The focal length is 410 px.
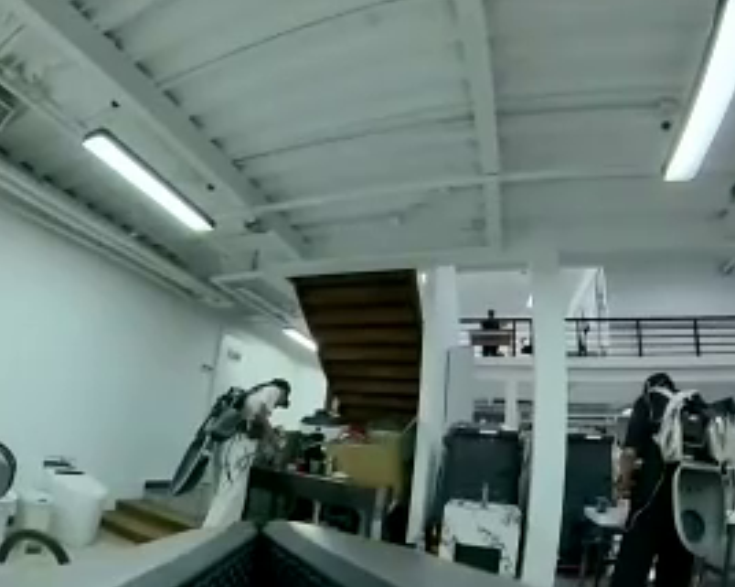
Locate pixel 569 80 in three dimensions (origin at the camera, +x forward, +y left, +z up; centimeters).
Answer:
(196.7, -103.5, 105.3)

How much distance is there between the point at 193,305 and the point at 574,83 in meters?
4.110

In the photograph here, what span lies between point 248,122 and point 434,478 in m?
2.972

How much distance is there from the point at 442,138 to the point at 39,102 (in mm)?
2391

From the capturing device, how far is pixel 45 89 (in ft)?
6.106

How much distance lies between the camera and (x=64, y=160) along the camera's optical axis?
2527mm

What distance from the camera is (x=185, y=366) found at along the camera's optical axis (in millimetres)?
4299

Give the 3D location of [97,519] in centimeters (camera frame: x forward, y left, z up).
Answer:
(240.3, 194.6, -169.7)

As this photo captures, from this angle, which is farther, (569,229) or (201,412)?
(201,412)

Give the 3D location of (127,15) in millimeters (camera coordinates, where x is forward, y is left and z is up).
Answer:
(1542, 1041, 1333)

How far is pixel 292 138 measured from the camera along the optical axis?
97.39 inches

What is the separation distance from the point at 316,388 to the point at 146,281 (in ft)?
9.085

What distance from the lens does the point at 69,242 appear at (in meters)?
2.953

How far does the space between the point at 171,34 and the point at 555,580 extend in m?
4.016

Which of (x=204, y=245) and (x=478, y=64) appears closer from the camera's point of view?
(x=478, y=64)

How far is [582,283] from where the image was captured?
28.238ft

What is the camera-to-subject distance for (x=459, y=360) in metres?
4.324

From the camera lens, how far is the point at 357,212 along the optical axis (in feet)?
10.709

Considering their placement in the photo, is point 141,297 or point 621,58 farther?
point 141,297

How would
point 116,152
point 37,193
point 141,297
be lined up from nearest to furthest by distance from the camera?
point 116,152 < point 37,193 < point 141,297

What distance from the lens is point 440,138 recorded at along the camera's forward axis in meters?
2.443

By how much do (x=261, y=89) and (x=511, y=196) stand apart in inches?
71.74

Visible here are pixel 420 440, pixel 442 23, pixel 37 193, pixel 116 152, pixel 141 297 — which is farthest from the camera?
pixel 141 297
